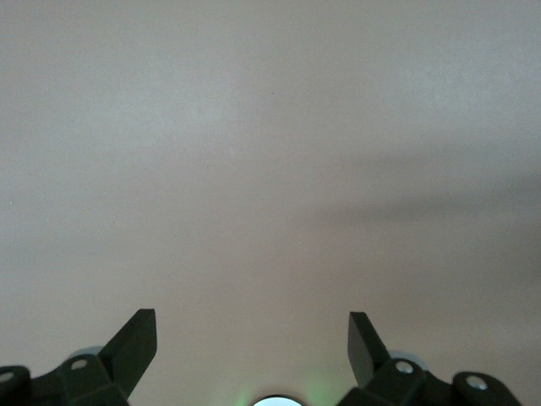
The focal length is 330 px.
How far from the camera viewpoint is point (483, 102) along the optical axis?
54.9cm

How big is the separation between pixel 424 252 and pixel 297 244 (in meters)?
0.239

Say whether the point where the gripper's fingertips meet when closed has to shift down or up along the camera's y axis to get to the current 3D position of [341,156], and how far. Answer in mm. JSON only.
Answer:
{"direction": "up", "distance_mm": 151}

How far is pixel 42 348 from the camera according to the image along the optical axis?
682 millimetres

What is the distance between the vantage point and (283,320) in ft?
2.133

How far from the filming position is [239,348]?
66.7cm

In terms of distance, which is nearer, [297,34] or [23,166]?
[297,34]

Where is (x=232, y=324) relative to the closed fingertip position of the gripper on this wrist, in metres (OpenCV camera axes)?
(-0.072, 0.174, 0.491)

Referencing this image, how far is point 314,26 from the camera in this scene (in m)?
0.531

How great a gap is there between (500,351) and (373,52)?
0.625 meters

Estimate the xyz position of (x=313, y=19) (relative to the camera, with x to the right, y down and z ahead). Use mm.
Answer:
(65, -305, 529)

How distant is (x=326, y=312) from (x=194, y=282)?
0.265 m

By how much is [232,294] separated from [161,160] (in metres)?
0.289

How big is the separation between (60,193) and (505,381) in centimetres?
95.0

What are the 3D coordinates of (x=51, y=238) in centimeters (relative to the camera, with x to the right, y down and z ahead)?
(-42.7, 6.1, 62.7)

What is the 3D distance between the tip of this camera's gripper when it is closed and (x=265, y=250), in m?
0.455

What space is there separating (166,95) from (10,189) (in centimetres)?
34.8

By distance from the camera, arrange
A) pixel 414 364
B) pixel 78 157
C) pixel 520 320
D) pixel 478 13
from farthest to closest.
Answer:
pixel 520 320 > pixel 78 157 > pixel 478 13 > pixel 414 364

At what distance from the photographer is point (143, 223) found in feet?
2.018

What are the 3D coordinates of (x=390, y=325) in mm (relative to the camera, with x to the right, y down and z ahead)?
(233, 234, 644)

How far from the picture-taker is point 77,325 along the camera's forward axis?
26.25 inches

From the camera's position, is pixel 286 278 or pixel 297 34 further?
pixel 286 278

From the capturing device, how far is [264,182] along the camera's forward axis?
1.938 ft

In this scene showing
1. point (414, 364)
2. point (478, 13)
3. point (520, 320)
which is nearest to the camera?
point (414, 364)

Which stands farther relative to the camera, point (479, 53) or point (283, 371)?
point (283, 371)

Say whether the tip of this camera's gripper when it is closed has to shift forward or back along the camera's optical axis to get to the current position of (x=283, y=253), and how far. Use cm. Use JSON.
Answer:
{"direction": "forward", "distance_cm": 45.5}

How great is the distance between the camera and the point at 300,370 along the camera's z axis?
0.674 meters
